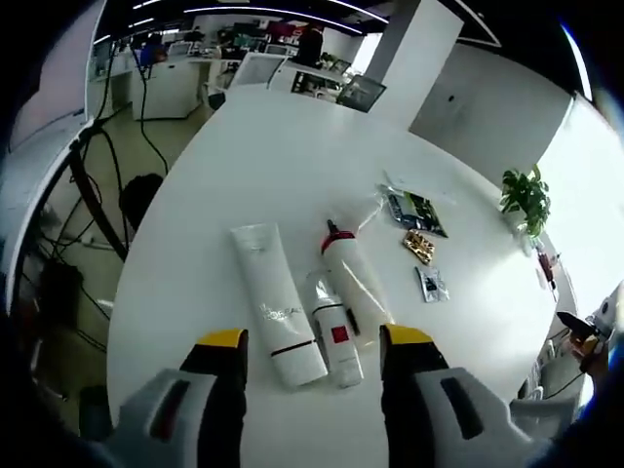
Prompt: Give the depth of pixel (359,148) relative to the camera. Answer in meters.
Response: 0.517

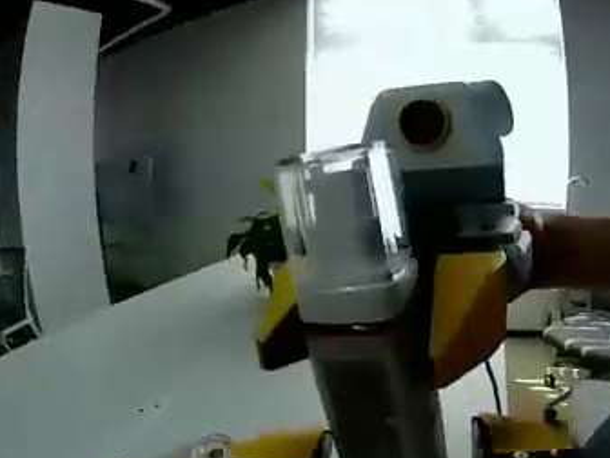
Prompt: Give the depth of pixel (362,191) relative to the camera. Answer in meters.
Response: 0.079

